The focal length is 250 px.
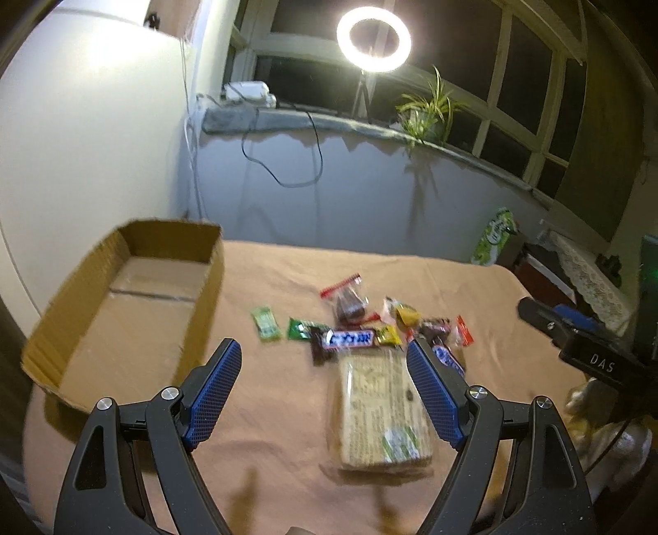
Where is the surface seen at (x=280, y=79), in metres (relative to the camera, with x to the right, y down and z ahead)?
(-0.237, -1.063, 1.072)

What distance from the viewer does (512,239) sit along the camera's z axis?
0.816 m

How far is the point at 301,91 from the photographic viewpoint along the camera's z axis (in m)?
1.131

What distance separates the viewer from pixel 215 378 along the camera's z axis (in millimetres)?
79

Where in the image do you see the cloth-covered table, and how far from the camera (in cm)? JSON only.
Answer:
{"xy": [271, 431], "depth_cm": 17.5}

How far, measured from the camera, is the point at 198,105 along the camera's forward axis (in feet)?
1.755

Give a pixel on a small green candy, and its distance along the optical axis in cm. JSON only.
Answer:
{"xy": [266, 323], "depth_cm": 26.6}

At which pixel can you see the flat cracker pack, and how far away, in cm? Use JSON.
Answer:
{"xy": [380, 411], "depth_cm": 17.3}

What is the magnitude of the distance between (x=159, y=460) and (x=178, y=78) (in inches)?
27.13

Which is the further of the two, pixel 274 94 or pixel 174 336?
pixel 274 94

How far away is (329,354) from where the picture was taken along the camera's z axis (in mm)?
248

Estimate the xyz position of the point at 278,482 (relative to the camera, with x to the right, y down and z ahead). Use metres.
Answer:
(-0.035, 0.158, 0.140)

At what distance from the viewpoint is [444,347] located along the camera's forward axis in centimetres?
24.3

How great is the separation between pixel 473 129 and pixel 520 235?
97.3cm

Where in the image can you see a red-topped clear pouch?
[348, 300]

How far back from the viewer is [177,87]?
1.327ft

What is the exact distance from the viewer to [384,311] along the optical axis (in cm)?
31.8

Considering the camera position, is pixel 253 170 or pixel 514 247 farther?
pixel 514 247

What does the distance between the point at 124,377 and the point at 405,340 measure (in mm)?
308

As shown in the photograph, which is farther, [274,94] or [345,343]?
[274,94]

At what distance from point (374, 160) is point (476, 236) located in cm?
57.7
